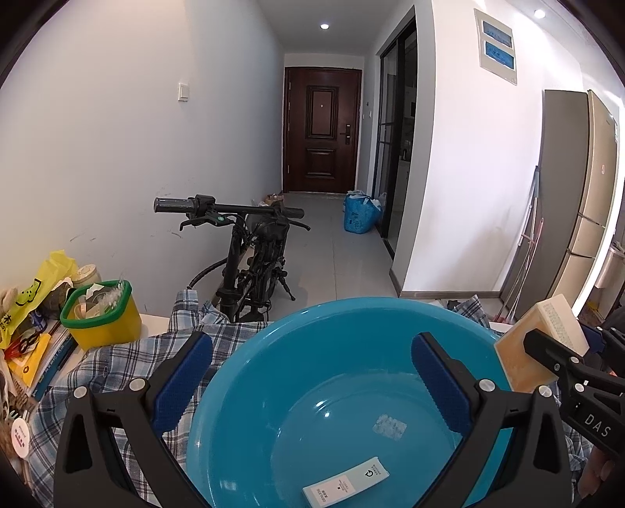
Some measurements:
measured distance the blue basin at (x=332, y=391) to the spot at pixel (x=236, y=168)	180.2 cm.
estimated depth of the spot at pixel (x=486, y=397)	5.3 cm.
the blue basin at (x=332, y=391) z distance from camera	25.9 cm.
